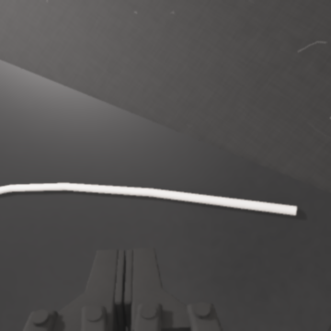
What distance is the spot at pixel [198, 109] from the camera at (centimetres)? 23.7 centimetres.
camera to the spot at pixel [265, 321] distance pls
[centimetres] 21.6 centimetres.
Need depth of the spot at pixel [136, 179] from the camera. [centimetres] 25.1 centimetres.
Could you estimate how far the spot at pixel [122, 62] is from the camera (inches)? 10.2 inches.
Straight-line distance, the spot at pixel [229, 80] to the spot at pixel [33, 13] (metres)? 0.176 metres.
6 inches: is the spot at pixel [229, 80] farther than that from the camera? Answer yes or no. Yes.
